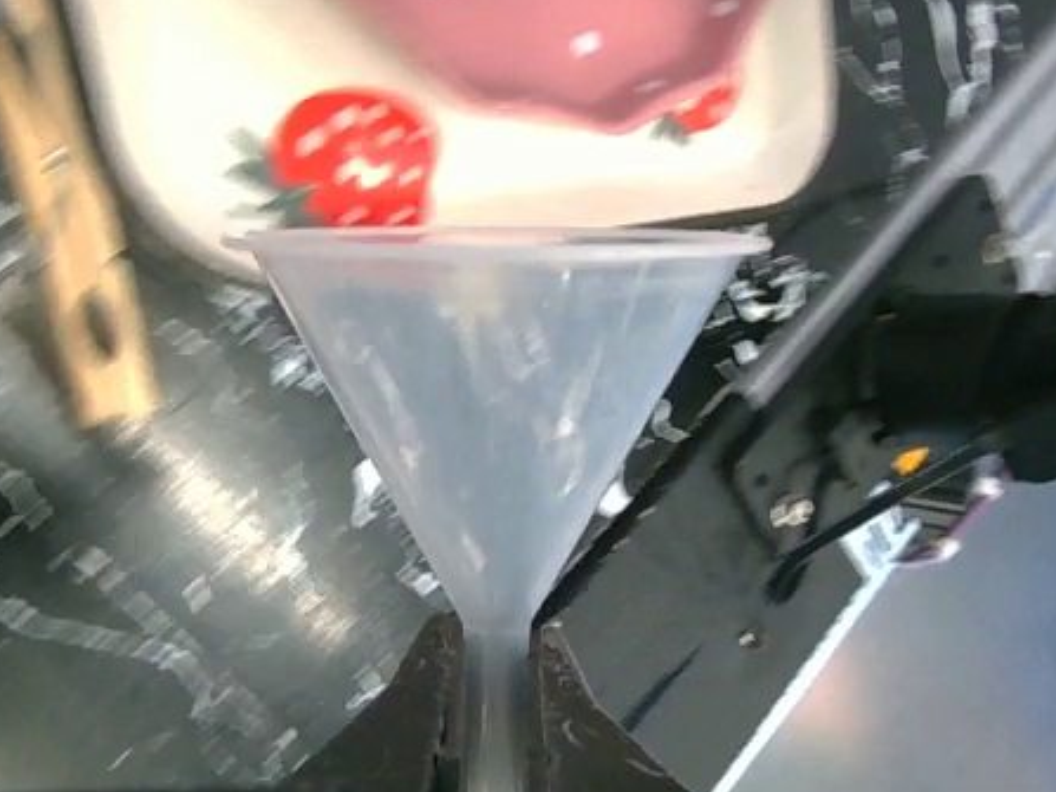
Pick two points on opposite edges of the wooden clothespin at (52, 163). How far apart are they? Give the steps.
Actual size ≈ 9.1 cm
Endpoints: (12, 25), (125, 416)
Apparent size = √((125 − 12)² + (416 − 25)²) = 407 px
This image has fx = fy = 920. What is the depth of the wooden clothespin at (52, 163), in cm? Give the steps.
Depth = focal length × actual size ÷ apparent size = 920 × 9.1 ÷ 407 = 20.6 cm
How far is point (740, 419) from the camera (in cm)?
36.5
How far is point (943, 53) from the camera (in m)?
0.398
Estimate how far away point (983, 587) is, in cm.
48.0
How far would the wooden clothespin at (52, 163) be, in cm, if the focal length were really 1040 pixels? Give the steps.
Depth = focal length × actual size ÷ apparent size = 1040 × 9.1 ÷ 407 = 23.3 cm
